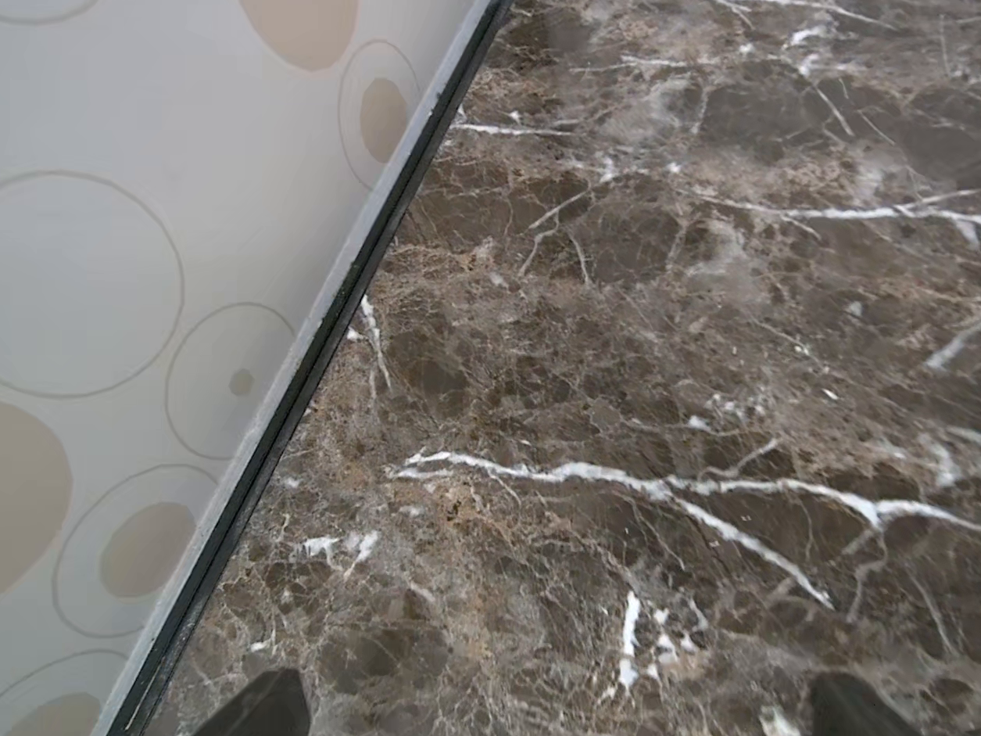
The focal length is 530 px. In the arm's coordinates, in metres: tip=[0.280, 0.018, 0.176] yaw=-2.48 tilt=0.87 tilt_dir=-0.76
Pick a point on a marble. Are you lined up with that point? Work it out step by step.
Marble: pixel (835, 237)
Going straight down, the gripper lands at: (617, 654)
Gap right in the picture ~ 0.136 m
Gap up in the picture ~ 0.206 m
Picture right, in the arm's axes = (cos(yaw), sin(yaw)) = (cos(-2.48), sin(-2.48)) = (-0.789, -0.614)
Picture up, in the arm's axes = (-sin(yaw), cos(yaw)) = (0.614, -0.789)
Move = gap right * picture right + gap up * picture up = 0.136 * (-0.789, -0.614) + 0.206 * (0.614, -0.789) = (0.019, -0.246) m
New position = tip + move = (0.280, 0.018) + (0.019, -0.246) = (0.299, -0.228) m
Distance to move = sqrt(0.019**2 + (-0.246)**2) = 0.247 m
Lined up (within 0.02 m)? 0.247 >= 0.02, so no
